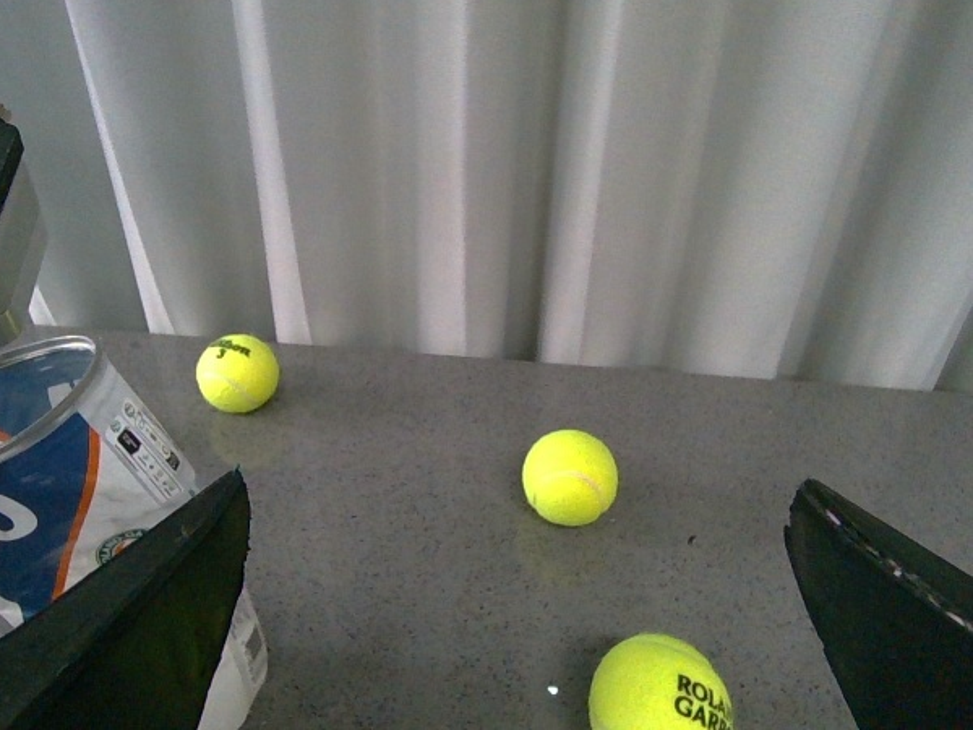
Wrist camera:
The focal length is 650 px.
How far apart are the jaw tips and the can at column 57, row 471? 176 mm
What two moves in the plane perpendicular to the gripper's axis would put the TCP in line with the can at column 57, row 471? 137 mm left; 69 mm down
